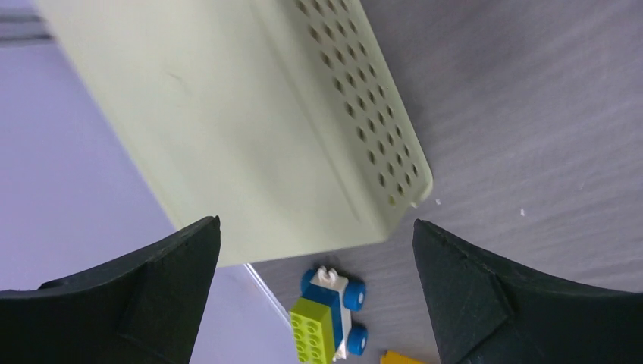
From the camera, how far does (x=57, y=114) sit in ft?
1.26

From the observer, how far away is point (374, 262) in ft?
1.00

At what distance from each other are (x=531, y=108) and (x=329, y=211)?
0.14 meters

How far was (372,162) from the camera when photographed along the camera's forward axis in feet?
0.61

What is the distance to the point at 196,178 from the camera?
0.24 metres

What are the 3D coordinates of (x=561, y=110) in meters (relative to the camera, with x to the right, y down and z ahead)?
(0.140, -0.043, 0.188)

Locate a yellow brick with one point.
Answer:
[398,358]

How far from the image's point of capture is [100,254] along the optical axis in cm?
36.4

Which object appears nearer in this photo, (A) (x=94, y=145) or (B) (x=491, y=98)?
(B) (x=491, y=98)

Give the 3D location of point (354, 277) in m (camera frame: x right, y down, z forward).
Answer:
(0.033, 0.093, 0.326)

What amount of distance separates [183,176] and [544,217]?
257 millimetres

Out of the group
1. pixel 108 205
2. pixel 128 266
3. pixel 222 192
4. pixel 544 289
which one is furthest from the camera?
pixel 108 205

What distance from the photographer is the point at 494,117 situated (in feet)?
0.68

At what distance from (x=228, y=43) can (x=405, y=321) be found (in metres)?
0.29

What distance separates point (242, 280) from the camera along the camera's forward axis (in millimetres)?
476

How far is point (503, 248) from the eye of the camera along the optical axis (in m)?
0.24

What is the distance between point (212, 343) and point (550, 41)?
1.480 ft

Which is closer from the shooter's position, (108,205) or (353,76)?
(353,76)
